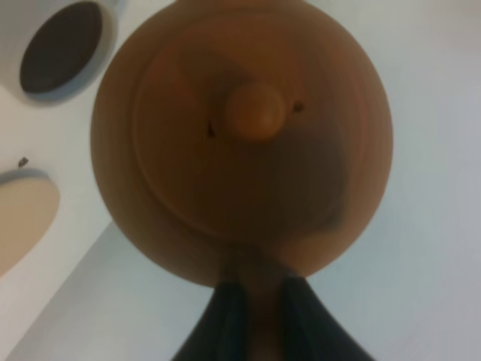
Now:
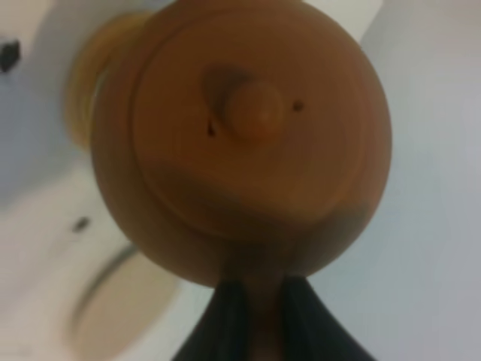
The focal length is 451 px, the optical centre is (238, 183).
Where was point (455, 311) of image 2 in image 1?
[327, 280]
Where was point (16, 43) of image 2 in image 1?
out of view
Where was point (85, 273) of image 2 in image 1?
out of view
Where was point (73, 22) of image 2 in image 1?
out of view
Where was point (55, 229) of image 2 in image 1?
out of view
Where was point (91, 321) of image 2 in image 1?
out of view
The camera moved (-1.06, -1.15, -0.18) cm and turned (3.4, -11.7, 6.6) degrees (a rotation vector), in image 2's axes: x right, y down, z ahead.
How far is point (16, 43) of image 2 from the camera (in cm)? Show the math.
Match in image 1: out of view, so can't triangulate
Depth ~ 15.2 cm
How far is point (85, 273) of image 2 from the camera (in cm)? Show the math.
Match in image 1: out of view, so can't triangulate
Depth ~ 26.7 cm
